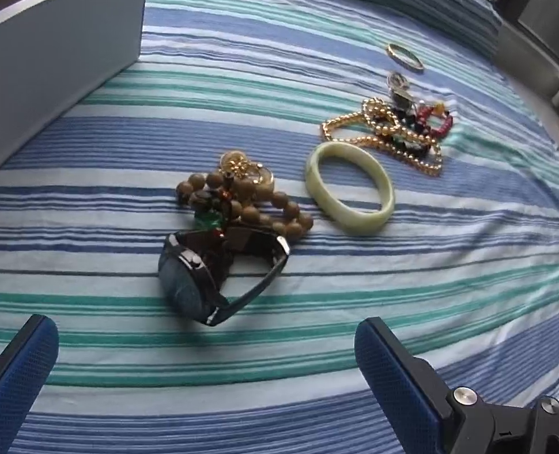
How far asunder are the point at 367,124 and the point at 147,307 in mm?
254

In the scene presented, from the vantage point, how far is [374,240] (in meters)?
0.253

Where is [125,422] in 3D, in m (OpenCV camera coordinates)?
(-0.068, 0.094, 0.139)

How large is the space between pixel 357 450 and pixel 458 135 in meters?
0.358

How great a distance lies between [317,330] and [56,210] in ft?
0.555

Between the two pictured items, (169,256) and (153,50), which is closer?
(169,256)

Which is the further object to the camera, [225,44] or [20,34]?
[225,44]

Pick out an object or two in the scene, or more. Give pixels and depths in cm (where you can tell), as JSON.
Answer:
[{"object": "striped cloth", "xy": [266, 413], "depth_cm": 16.5}, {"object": "dark watch", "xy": [208, 274], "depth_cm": 16.0}, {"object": "wooden bead bracelet", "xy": [242, 200]}, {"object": "pale green bangle", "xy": [350, 188]}, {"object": "thin green ring bangle", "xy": [405, 56]}]

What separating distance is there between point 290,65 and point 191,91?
122mm

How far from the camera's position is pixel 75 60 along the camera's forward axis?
0.639 feet

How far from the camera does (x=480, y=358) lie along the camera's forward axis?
0.772 ft

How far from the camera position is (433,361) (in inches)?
8.54

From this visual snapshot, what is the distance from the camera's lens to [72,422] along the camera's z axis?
12.8 centimetres

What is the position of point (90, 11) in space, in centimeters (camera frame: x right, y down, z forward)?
(-11.7, -14.4, 17.8)

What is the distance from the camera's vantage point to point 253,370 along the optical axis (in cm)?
17.6

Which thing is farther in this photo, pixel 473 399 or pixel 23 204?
pixel 23 204

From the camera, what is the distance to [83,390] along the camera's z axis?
0.138m

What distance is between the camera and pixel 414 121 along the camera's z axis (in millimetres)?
359
